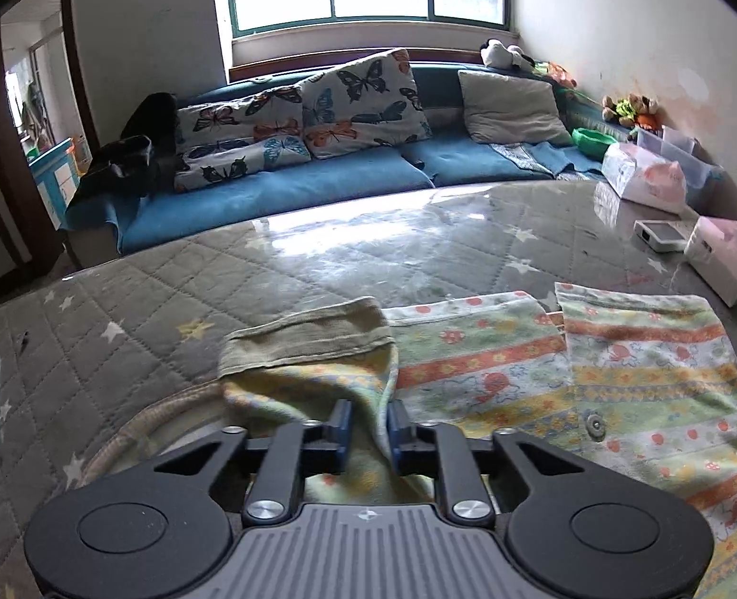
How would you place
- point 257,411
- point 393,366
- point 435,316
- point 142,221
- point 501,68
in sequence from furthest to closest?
point 501,68
point 142,221
point 435,316
point 393,366
point 257,411

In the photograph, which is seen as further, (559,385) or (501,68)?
(501,68)

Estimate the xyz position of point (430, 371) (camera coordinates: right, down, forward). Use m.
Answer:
(0.034, 0.039, 0.191)

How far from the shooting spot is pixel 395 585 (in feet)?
0.132

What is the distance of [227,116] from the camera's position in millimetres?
1338

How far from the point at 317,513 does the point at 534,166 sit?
153.6 centimetres

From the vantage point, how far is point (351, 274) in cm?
26.2

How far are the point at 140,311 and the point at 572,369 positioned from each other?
0.313 meters

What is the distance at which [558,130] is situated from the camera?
4.942 ft

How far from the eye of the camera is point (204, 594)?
35 mm

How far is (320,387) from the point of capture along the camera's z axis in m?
0.173

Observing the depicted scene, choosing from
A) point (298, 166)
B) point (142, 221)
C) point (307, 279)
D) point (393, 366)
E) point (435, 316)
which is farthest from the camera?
point (298, 166)

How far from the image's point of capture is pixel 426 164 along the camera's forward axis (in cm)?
128.1

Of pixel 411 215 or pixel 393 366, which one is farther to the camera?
pixel 411 215

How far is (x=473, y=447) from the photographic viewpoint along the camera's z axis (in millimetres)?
89

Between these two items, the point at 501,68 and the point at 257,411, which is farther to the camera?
the point at 501,68

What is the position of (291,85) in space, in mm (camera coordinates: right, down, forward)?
(-351, -986, 1385)

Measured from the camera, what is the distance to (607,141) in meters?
1.349

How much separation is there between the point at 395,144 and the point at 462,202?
130.0 cm

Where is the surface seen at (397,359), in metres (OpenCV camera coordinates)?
(0.016, 0.033, 0.191)

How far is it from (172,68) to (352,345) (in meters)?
1.872

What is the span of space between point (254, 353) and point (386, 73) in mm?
1638

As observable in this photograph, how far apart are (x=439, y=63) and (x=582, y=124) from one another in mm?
881
